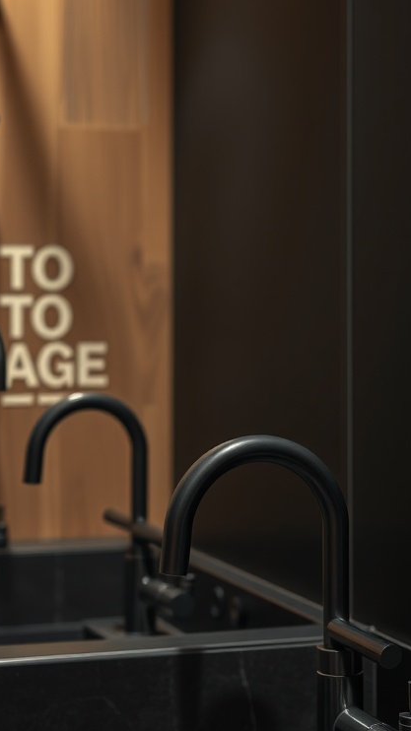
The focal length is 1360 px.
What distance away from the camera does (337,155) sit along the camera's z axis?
141 cm

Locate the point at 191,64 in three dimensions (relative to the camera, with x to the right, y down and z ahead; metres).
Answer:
(-0.02, -0.41, 1.84)

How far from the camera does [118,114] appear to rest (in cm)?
165

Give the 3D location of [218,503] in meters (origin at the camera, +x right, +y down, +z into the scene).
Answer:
(0.02, 0.17, 1.71)

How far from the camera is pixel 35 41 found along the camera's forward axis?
6.09 feet

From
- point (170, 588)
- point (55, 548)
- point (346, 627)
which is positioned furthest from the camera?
point (55, 548)

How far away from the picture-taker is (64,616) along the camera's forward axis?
1.81 m

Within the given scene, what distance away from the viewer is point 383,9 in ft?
4.14

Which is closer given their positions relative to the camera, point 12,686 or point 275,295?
point 12,686

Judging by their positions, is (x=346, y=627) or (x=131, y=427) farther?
(x=131, y=427)

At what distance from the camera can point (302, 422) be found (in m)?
1.50

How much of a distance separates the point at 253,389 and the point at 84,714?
559 millimetres

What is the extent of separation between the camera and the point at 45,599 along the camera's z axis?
5.90 ft

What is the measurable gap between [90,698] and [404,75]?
62 centimetres

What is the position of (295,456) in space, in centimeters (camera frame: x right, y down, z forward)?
(7, 7, 106)

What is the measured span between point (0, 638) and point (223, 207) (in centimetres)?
62

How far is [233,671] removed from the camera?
1231mm

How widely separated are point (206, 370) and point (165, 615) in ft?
1.09

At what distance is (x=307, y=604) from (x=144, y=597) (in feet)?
0.58

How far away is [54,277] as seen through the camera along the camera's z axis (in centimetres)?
188

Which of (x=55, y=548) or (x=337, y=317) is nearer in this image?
(x=337, y=317)

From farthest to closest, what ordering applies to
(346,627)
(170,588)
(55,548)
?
(55,548) → (170,588) → (346,627)

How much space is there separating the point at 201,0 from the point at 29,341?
516mm
